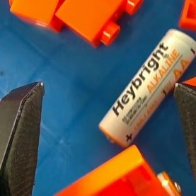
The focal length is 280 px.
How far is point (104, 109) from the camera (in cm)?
13.2
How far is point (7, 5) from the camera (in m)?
0.15
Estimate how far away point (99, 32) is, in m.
0.12
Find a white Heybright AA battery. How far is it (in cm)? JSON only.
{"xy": [149, 87], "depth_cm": 11.7}
